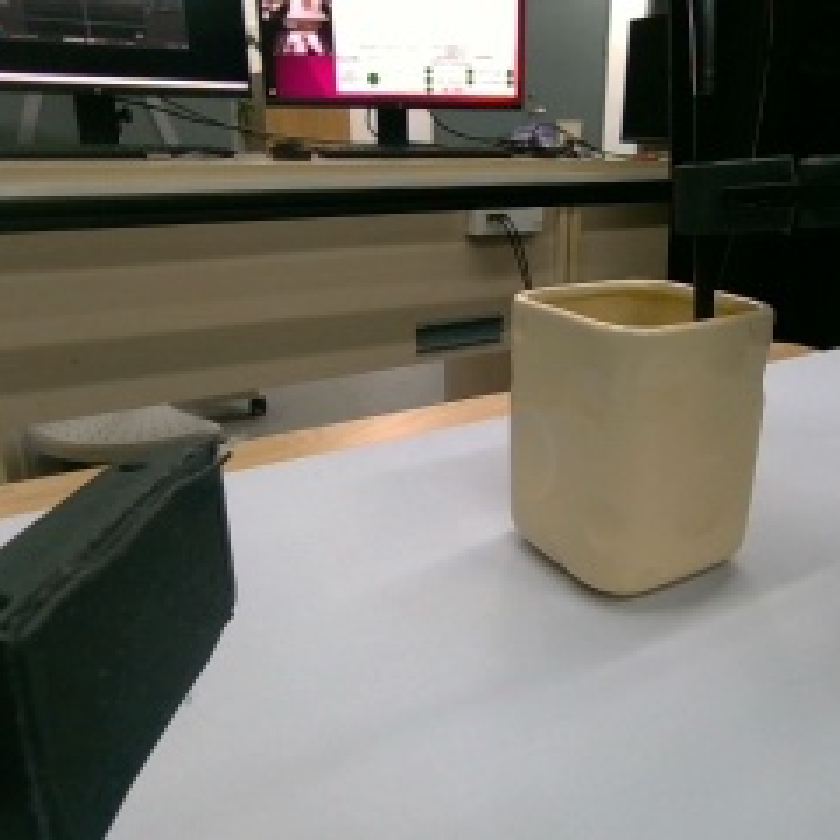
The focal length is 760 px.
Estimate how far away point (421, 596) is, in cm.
29.9
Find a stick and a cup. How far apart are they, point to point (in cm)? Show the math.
Stick: pixel (701, 299), depth ≈ 29.0 cm
Cup: pixel (645, 435), depth ≈ 26.7 cm
Difference across the image ≈ 5.8 cm
Depth difference = 29.0 − 26.7 = 2.3 cm
Distance = √(difference across the image² + depth difference²) = √(5.8² + 2.3²) = 6.2 cm
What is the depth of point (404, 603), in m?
0.296
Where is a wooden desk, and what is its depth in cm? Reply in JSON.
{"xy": [285, 264], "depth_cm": 140.7}
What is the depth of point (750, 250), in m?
1.250
